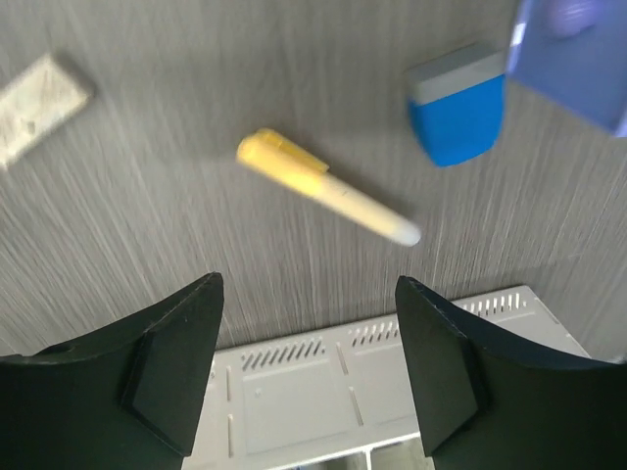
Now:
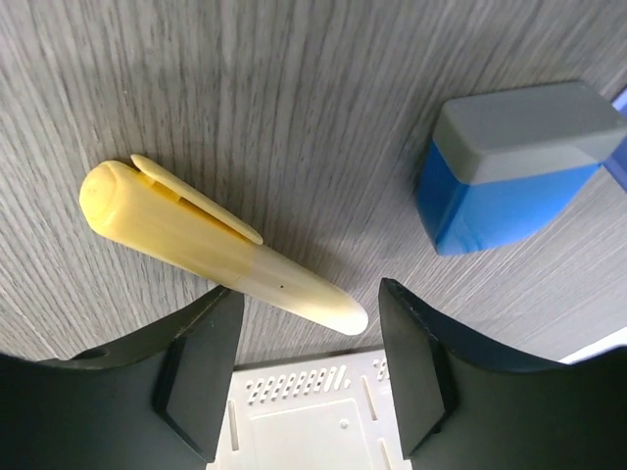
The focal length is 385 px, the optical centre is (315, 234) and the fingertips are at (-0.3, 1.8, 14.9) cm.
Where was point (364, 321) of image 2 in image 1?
[417, 236]
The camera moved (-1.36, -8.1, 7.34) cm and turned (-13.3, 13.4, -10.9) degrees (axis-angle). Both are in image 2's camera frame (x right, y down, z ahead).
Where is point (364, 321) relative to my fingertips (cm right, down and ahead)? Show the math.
Same point in image 1: (417, 236)
Lens distortion: small
Corrected for the turn = (417, 236) rotated by (13.3, -13.4, 10.9) degrees = (332, 157)
Shift in y = 157 - 321 = -164 px
Pixels from centre = 157 - 234 = -77 px
Depth = (focal length × move down - pixels from centre × move ahead) / shift = (385 × (-8.1) - (-77) × 7.34) / (-164) = (-3118.5 - (-565.18)) / (-164) = -2553.32 / (-164) = 15.6 cm
Right of the camera = (x - centre x) × depth / focal length = (364 - 315) × 15.6 / 385 = 2.0 cm
Down from the camera = (y - centre y) × depth / focal length = (321 - 234) × 15.6 / 385 = 3.5 cm
Offset = (right, down, depth) - fingertips = (2.0, 3.5, 15.6) - (-0.3, 1.8, 14.9) = (2.3, 1.7, 0.7) cm
Between the fingers? maybe
